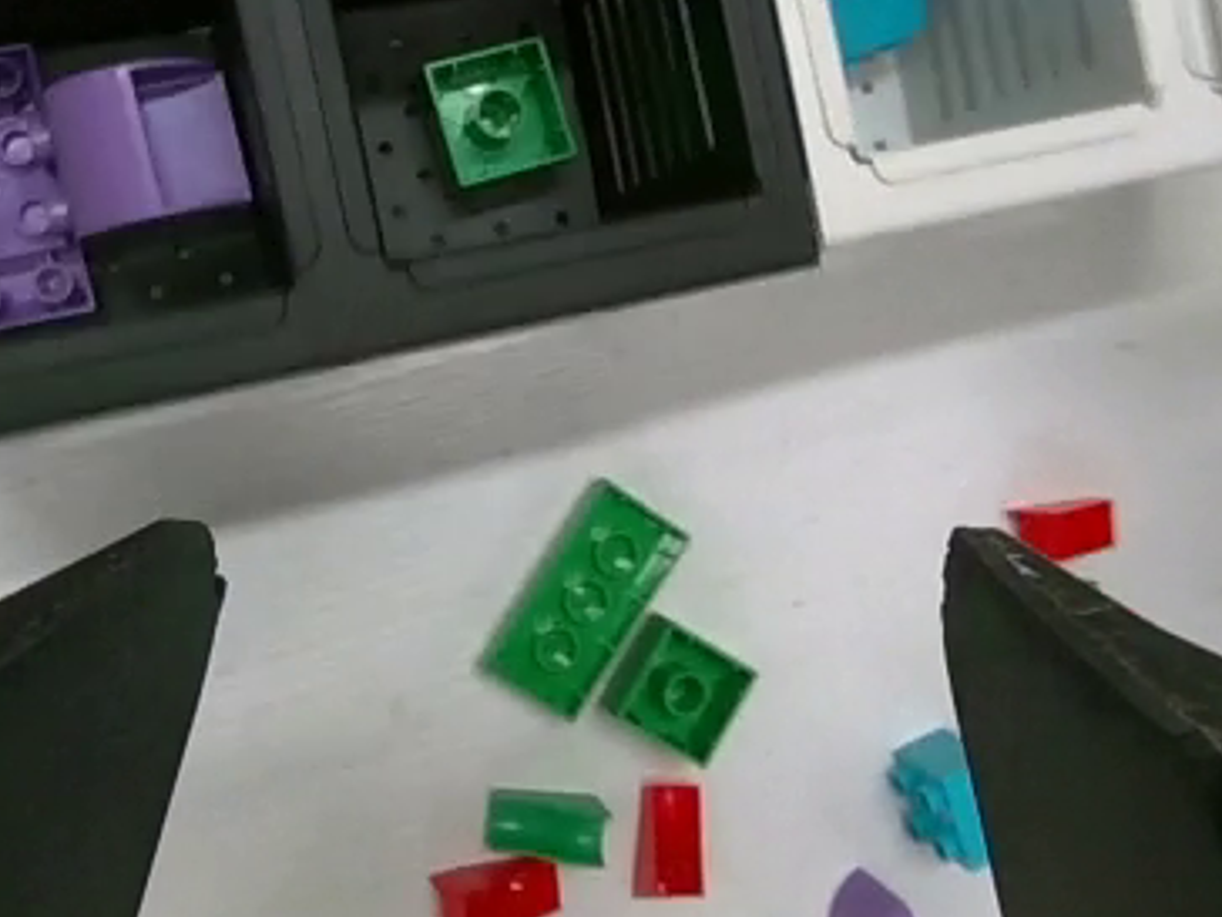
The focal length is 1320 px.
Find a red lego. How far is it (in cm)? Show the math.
Location: (669, 811)
Endpoints: (669, 784), (669, 895)
Size in pixels = 895 - 784 = 111 px
Physical size ≈ 3.1 cm
Distance = focal length * physical size / size in pixels = 1320 * 3.1 / 111 = 36.9 cm
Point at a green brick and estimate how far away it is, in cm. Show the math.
Location: (595, 579)
Endpoints: (524, 692), (643, 508)
Size in pixels = sqrt((643 - 524)^2 + (692 - 508)^2) = 219 px
Physical size ≈ 6.3 cm
Distance = focal length * physical size / size in pixels = 1320 * 6.3 / 219 = 38.0 cm
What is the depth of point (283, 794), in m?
0.37
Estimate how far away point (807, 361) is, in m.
0.41
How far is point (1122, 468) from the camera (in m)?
0.44
